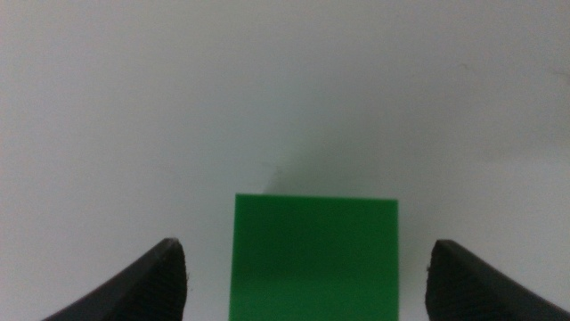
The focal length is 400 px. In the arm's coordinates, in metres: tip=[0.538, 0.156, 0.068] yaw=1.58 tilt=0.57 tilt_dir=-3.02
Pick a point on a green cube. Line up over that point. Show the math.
Green cube: at (314, 257)
Where the gripper would land: (305, 269)
Offset right in the image ~ 0.003 m
Offset up in the image ~ 0.004 m
Image right, in the arm's axes = (cos(yaw), sin(yaw)) = (cos(1.58), sin(1.58)) = (-0.009, 1.000)
Image up, in the arm's axes = (-sin(yaw), cos(yaw)) = (-1.000, -0.009)
Move = offset right * image right + offset up * image up = 0.003 * (-0.009, 1.000) + 0.004 * (-1.000, -0.009) = (-0.004, 0.003) m
Target = tip + move = (0.538, 0.156) + (-0.004, 0.003) = (0.534, 0.159) m
Length of the move = sqrt((-0.004)**2 + 0.003**2) = 0.005 m
Lined up already (within 0.02 m)? 0.005 < 0.02, so yes
